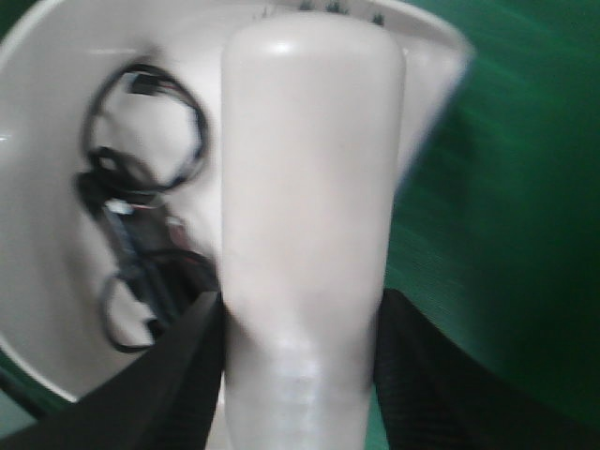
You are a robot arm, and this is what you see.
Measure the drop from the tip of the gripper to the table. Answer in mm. 115
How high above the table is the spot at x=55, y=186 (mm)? 22
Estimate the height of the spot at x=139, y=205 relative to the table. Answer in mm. 17
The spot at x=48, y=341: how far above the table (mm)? 38
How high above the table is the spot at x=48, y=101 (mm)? 42
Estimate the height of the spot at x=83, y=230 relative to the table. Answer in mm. 0
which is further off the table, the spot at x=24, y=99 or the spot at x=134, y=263 spot at x=24, y=99
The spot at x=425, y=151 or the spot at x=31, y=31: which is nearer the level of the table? spot at x=425, y=151
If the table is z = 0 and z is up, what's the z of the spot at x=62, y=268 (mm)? 20
